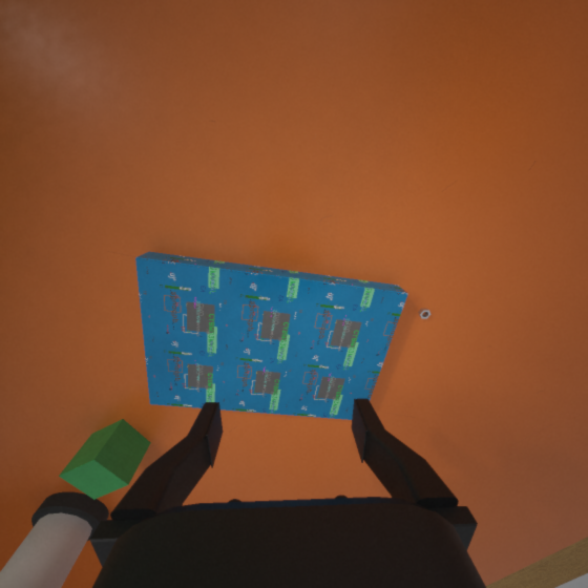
What's the range from the camera to the nut at (422, 311)? (in centimeters)

24.6 cm

I want to know how far the cube at (106, 460) is from the camera. (in centimeters)

25.7 cm

Estimate how far from the lens the point at (268, 391) is. (in centimeters)

25.7 cm

How far does the camera sit from the point at (455, 385)? (in centimeters)

29.3 cm

Would you say the book at (261, 336) sits under 10 cm away from the camera?

nope

